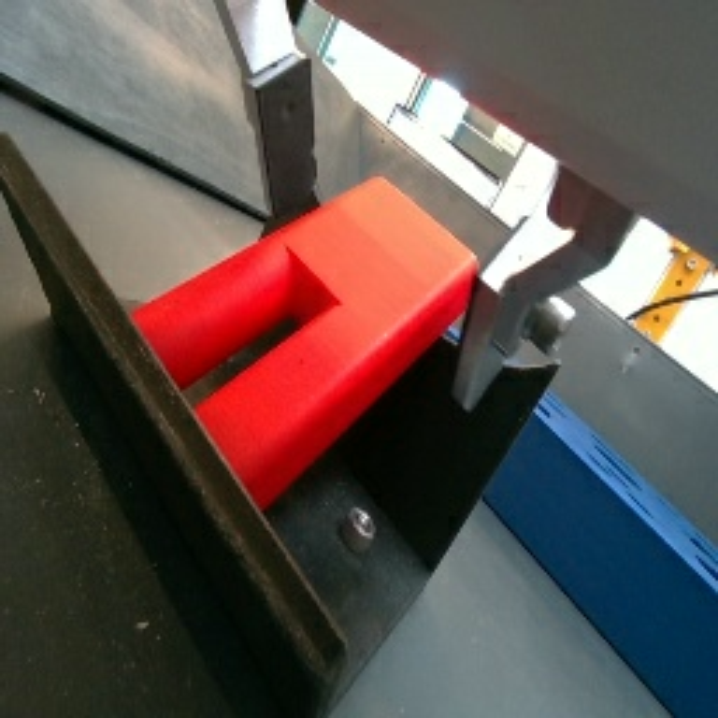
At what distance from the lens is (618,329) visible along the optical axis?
1.669 feet

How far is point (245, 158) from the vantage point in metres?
0.407

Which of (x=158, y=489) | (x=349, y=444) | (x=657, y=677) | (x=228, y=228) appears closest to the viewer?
(x=158, y=489)

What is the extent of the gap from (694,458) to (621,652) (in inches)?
13.24

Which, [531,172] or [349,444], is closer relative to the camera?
[349,444]

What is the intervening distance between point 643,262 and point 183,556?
2606 millimetres

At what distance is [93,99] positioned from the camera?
10.99 inches

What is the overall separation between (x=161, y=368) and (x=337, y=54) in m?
3.823

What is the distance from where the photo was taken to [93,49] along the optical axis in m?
0.283

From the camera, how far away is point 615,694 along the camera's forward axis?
0.190m

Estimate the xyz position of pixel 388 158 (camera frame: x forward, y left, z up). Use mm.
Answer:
(642, -55, 221)

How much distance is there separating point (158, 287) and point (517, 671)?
7.25 inches

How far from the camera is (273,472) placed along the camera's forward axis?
0.345 ft

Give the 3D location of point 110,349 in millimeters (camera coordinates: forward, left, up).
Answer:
(77, 43, 1)

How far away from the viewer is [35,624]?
75 mm

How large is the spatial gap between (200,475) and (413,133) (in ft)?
8.146

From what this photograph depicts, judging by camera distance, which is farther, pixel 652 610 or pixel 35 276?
pixel 652 610

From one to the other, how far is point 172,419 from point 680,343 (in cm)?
282.9

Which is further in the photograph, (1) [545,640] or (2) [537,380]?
(1) [545,640]

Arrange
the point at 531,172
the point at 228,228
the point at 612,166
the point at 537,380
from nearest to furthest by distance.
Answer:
the point at 612,166 → the point at 537,380 → the point at 228,228 → the point at 531,172

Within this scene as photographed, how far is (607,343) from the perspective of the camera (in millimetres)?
511

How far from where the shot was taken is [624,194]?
0.230 ft

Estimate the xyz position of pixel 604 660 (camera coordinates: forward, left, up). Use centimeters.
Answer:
(20.8, -12.2, -10.9)
